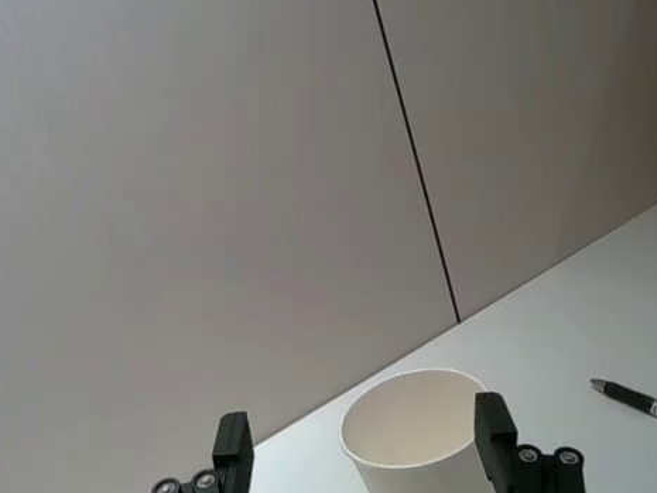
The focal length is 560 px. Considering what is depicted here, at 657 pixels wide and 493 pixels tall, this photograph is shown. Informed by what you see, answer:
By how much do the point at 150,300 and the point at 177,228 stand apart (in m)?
0.064

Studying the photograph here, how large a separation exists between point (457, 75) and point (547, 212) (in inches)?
8.39

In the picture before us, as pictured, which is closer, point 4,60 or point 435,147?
point 4,60

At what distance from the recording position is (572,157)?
0.684 meters

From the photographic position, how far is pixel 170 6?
440 mm

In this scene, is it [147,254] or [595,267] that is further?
[595,267]

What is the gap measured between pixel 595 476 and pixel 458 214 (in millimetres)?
304

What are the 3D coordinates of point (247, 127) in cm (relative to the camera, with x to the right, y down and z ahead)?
(-7.0, -10.3, 48.3)

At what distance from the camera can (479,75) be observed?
596 mm

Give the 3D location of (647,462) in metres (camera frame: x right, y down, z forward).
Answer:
(0.217, 0.147, 0.374)

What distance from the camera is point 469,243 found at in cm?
62.0

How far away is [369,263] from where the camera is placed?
560mm

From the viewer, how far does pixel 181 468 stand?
49.5 centimetres

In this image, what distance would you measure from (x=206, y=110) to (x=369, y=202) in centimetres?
18.0

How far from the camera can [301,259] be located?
524mm

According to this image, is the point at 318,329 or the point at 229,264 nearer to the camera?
the point at 229,264

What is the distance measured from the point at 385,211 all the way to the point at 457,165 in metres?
0.103

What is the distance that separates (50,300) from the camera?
0.428 meters

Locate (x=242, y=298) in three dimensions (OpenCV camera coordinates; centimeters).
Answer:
(-7.7, 4.7, 50.2)

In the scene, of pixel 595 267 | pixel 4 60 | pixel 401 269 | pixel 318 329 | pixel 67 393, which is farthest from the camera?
pixel 595 267

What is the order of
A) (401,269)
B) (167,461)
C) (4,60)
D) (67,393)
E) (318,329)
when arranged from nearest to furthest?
(4,60) → (67,393) → (167,461) → (318,329) → (401,269)

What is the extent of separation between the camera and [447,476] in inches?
10.75

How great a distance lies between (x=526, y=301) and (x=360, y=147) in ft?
0.870
